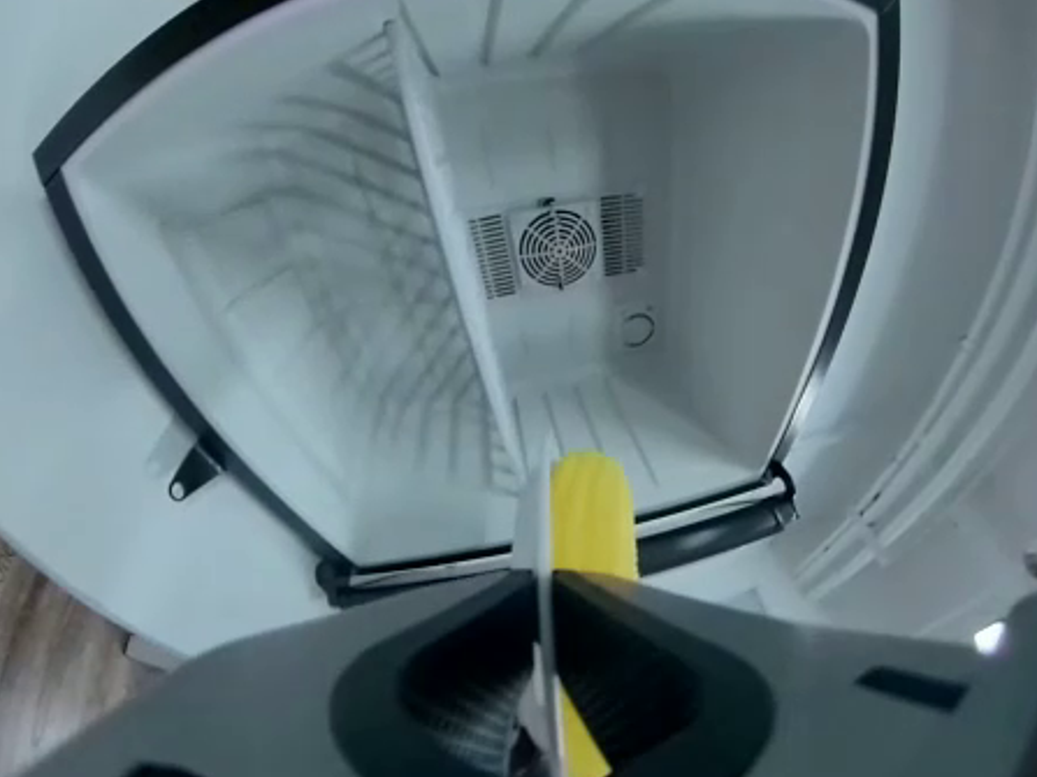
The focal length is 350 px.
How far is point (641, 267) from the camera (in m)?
0.377
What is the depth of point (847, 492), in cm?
218.6
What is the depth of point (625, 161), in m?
0.298
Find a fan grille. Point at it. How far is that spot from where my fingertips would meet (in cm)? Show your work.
Where the fingertips would meet: pixel (576, 563), depth ≈ 11.0 cm
Fan grille: pixel (557, 242), depth ≈ 33.7 cm
Ahead = object depth - fingertip depth = 33.7 - 11.0 = 22.7 cm
Right of the fingertips ≈ -0.3 cm
Down from the fingertips ≈ -21.7 cm
Total distance = √(ahead² + right² + down²) = √(22.7² + (-0.3)² + (-21.7)²) = 31.4 cm
